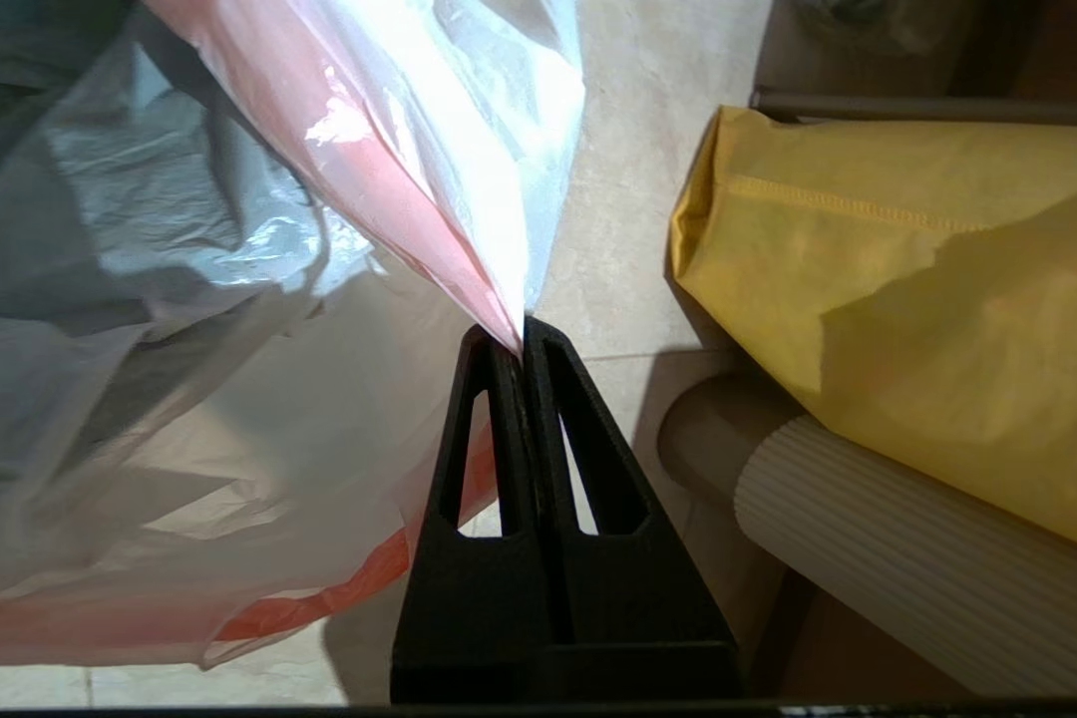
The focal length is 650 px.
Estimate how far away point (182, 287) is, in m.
0.318
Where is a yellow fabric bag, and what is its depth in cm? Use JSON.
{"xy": [901, 279], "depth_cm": 43.9}
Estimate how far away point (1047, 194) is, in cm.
36.4
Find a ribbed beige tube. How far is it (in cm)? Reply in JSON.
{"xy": [901, 549], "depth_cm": 46.7}
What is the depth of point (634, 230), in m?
0.542
